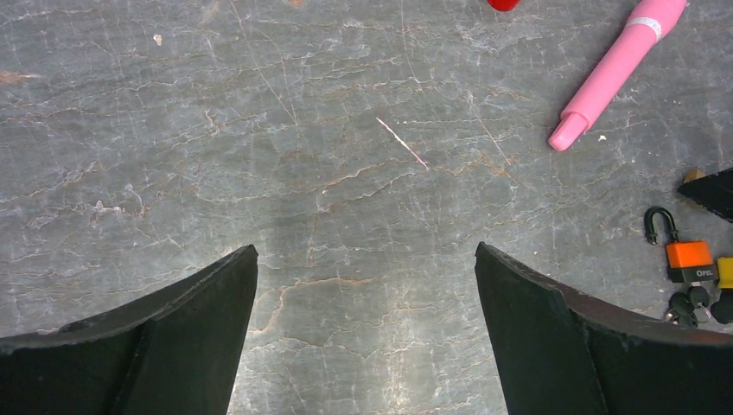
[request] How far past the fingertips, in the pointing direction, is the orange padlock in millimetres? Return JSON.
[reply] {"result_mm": 119}
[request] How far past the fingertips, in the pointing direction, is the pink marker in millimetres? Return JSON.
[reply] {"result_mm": 287}
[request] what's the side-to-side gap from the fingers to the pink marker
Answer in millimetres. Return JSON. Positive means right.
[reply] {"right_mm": 264}
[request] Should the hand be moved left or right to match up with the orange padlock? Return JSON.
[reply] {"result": "right"}
